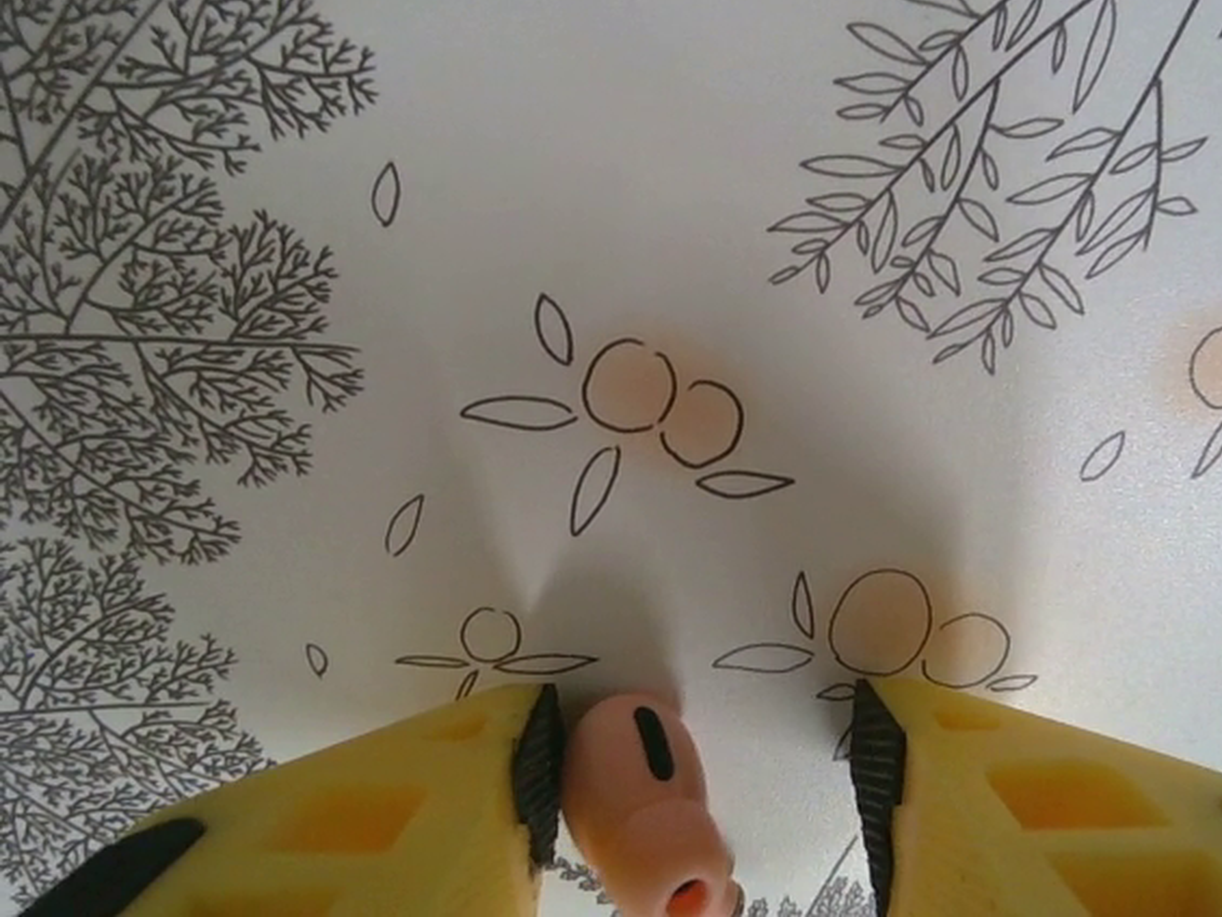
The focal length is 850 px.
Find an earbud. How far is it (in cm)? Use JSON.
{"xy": [639, 788], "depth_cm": 8.4}
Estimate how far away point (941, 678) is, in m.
0.092
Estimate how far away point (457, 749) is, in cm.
7.4
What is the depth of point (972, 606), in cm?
8.9
